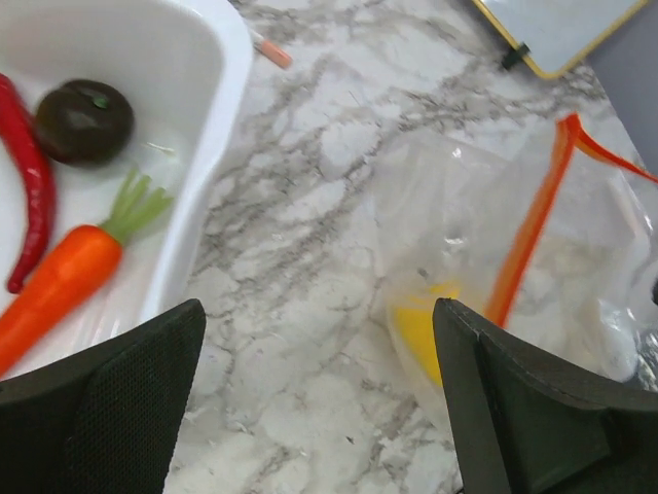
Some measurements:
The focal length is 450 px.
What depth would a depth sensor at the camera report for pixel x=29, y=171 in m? approx. 0.315 m
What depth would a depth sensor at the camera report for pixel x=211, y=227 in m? approx. 0.376 m
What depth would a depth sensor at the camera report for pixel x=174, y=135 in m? approx. 0.364 m
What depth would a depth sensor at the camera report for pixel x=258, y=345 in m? approx. 0.366 m
